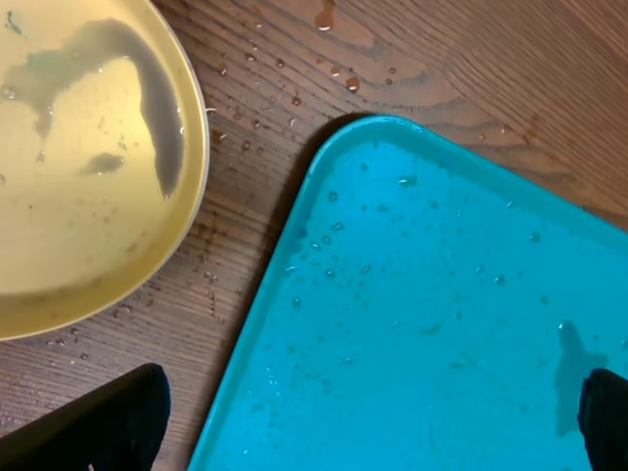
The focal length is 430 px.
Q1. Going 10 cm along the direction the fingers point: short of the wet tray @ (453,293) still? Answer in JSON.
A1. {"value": true}

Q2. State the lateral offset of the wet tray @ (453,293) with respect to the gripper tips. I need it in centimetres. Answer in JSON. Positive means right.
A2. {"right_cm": 5.7}

